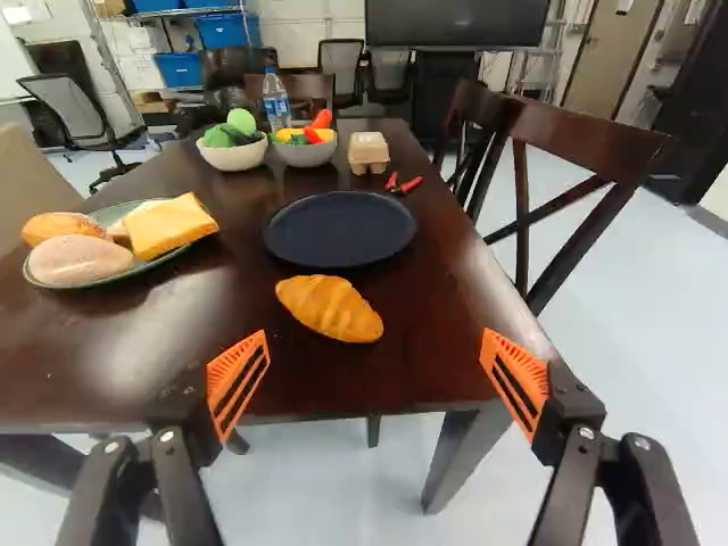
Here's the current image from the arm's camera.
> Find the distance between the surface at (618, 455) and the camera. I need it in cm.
9.8 cm
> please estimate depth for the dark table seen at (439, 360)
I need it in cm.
27.9 cm
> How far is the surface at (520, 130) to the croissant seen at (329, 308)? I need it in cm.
67.1 cm
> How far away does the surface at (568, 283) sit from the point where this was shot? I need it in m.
1.337 m
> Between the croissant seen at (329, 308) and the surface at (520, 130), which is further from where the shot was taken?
the surface at (520, 130)
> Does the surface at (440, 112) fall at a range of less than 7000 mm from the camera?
yes
